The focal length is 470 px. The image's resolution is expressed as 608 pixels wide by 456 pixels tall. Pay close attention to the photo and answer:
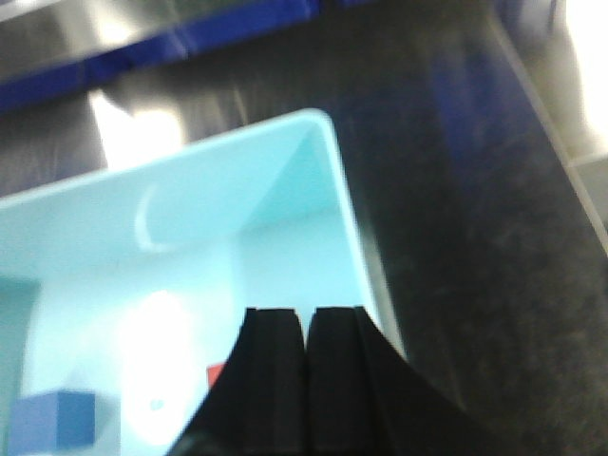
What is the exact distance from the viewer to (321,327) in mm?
107

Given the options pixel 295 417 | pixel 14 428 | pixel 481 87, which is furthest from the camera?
pixel 481 87

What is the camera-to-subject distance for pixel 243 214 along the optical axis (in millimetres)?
327

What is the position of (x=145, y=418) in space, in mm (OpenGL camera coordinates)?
(-100, -132, -303)

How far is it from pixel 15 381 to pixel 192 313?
14.0 centimetres

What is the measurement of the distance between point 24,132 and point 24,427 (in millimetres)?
289

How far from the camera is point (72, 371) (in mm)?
332

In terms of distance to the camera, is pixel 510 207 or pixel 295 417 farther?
pixel 510 207

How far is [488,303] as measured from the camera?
0.29 meters

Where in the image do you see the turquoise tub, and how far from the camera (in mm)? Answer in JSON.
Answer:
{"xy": [191, 190], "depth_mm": 294}

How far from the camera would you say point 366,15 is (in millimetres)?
422

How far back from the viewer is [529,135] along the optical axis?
0.33 metres

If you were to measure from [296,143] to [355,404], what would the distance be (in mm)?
198

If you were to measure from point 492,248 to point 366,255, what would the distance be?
80 mm

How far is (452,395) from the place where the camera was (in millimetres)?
269

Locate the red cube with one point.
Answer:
(216,373)

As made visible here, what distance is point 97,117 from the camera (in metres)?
0.45

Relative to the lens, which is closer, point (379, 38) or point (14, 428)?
point (14, 428)

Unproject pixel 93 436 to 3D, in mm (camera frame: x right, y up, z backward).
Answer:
(-135, -145, -306)
